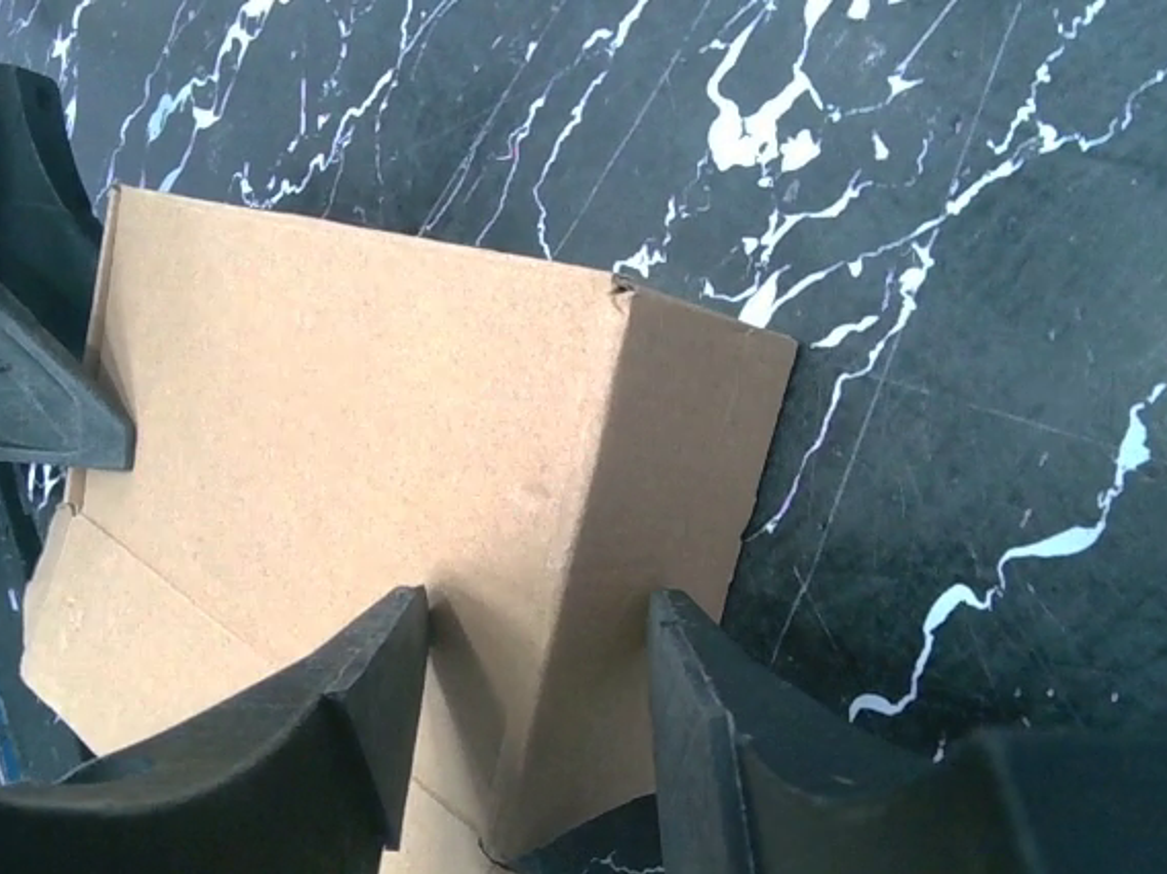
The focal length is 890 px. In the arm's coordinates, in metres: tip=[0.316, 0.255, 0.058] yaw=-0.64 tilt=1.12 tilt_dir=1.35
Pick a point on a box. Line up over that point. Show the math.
Box: at (454, 419)
Going straight down, the gripper lands at: (533, 606)
Error right in the image ≈ -0.005 m
Error up in the image ≈ 0.030 m
Image right, in the arm's axes = (cos(yaw), sin(yaw)) = (cos(-0.64), sin(-0.64)) = (0.802, -0.597)
Image up, in the arm's axes = (-sin(yaw), cos(yaw)) = (0.597, 0.802)
Move = error right × image right + error up × image up = -0.005 × (0.802, -0.597) + 0.030 × (0.597, 0.802) = (0.014, 0.027) m
Goal = tip + move = (0.316, 0.255) + (0.014, 0.027) = (0.330, 0.282) m
Distance to move = √(0.014² + 0.027²) = 0.030 m
Lined up to begin with (within 0.02 m)? 0.030 ≥ 0.02, so no
